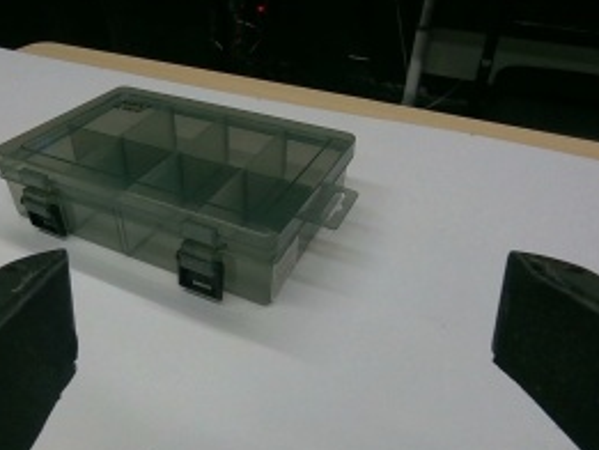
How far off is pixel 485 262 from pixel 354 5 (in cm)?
177.2

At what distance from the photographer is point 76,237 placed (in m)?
0.307

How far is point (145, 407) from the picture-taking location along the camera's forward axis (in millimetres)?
216

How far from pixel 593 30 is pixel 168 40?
1355 mm

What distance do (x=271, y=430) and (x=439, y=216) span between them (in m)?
0.198

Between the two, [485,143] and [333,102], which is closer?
[485,143]

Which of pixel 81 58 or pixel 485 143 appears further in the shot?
pixel 81 58

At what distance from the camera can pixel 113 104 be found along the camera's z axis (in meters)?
0.376

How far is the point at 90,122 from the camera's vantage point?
35.2 centimetres

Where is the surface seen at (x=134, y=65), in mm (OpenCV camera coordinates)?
(-212, -205, 626)

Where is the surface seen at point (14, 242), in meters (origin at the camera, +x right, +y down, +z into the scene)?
(-0.182, 0.011, 0.301)

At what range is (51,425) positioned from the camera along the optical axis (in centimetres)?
20.3

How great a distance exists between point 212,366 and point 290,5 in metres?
1.929

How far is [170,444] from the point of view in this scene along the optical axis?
0.668ft

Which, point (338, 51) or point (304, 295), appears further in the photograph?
point (338, 51)

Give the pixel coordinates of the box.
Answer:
[177, 187]

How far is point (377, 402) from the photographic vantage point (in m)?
0.229

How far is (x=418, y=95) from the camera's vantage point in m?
1.941
